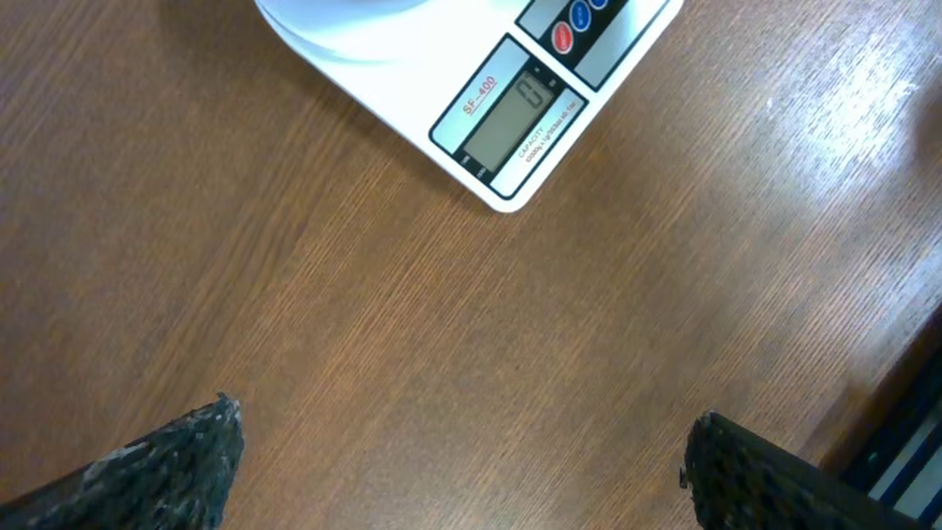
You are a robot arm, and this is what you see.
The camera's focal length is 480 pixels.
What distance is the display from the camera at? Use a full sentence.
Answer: From the lens, the display is about 248 mm away.
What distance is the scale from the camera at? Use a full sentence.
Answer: From the lens, the scale is about 246 mm away.
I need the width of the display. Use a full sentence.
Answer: To grasp the display, the gripper must open about 20 mm.
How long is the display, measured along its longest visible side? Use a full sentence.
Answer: Physically, the display is about 52 mm in length.
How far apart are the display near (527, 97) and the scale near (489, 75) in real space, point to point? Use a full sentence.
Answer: The actual distance between the display near (527, 97) and the scale near (489, 75) is close to 23 mm.
